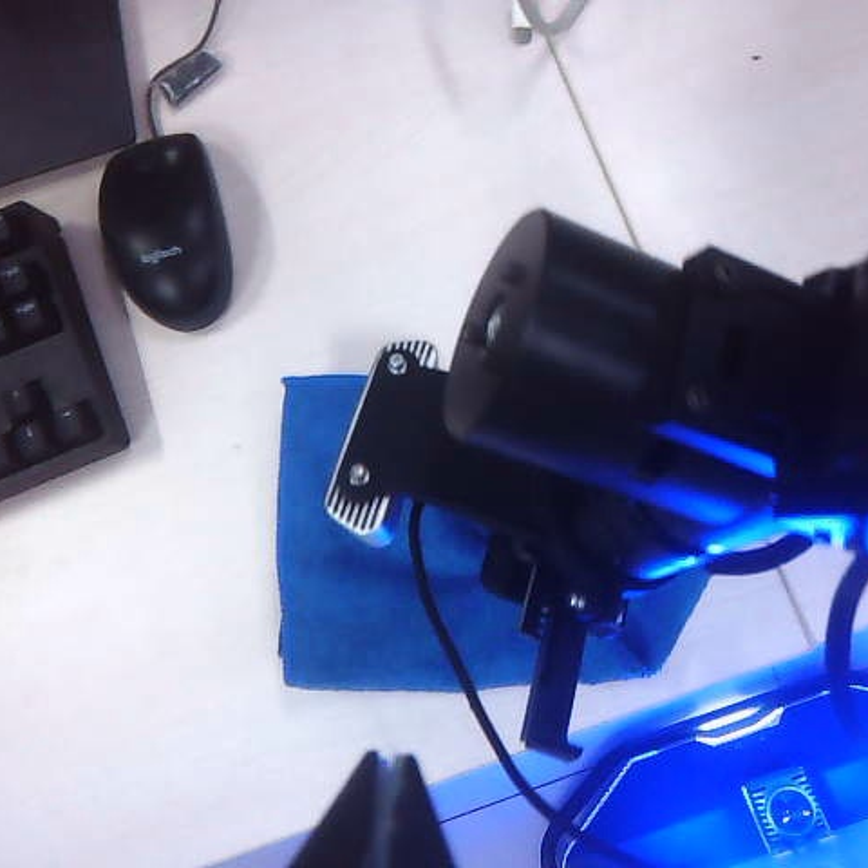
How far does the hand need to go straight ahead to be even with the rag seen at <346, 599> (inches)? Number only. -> 9.3
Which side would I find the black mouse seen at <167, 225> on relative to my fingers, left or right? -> left
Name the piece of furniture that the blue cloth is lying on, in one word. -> desk
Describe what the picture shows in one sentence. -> A black robotic arm or mechanical device lit by blue light extends over a blue cloth on a white desk, with a black mouse and part of a keyboard to the left.
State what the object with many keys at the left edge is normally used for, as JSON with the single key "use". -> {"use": "typing text and commands into a computer"}
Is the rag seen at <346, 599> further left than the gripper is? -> yes
